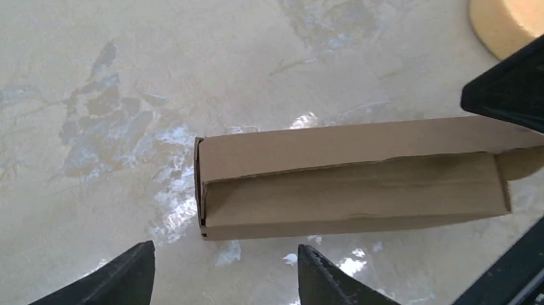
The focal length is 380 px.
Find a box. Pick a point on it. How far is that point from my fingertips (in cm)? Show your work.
Where the fingertips would meet: pixel (224, 252), depth: about 14.8 cm
Box: pixel (422, 173), depth: about 21.1 cm
Ahead = object depth - fingertip depth = 21.1 - 14.8 = 6.3 cm
Right of the fingertips: about 10.9 cm
Down from the fingertips: about -3.4 cm
Distance = sqrt(ahead^2 + right^2 + down^2) = sqrt(6.3^2 + 10.9^2 + (-3.4)^2) = 13.0 cm
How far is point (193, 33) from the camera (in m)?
0.317
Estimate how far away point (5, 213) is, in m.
0.277
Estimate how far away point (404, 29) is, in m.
0.336
